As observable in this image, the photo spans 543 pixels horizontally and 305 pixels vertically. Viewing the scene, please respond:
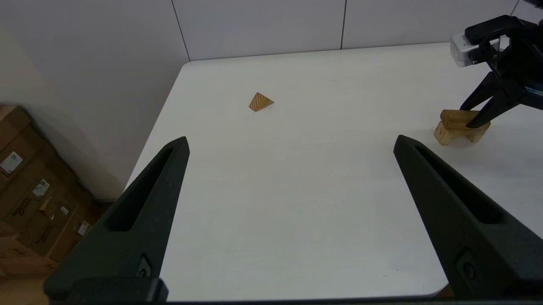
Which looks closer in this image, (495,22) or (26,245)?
(495,22)

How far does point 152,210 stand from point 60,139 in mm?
1125

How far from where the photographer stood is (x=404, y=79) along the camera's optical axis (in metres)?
0.594

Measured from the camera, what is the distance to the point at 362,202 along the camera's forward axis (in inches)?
14.83

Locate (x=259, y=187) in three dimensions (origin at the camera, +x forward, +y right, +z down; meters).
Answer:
(0.407, -0.024, 0.046)

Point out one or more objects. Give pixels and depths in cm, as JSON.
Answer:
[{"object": "arched block", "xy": [460, 126], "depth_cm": 41.2}]

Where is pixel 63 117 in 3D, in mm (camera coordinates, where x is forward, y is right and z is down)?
(872, -682, -124)

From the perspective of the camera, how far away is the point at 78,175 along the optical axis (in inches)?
43.01

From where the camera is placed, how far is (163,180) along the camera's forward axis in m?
0.090

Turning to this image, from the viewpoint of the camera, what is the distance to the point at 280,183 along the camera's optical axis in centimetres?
40.9

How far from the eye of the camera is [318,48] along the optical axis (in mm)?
707

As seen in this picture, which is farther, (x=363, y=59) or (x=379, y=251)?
(x=363, y=59)

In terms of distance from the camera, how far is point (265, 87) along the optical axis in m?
0.601

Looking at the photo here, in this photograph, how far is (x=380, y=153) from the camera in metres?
0.439

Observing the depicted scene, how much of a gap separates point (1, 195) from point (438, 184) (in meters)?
1.122

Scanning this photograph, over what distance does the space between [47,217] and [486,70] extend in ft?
4.583

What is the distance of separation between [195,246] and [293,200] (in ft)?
0.468

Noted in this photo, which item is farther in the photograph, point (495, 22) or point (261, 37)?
point (261, 37)
